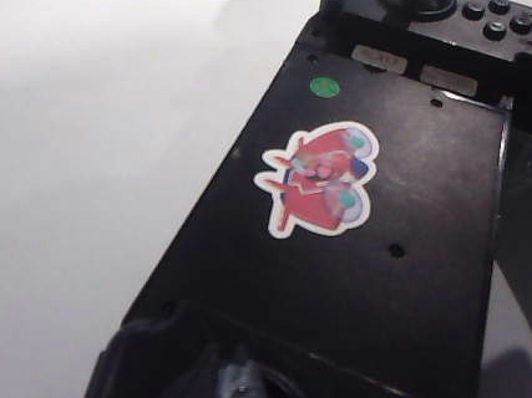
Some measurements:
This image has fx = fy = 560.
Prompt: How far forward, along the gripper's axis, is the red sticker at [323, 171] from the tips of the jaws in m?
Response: 0.078 m

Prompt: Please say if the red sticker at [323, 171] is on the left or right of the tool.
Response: Right

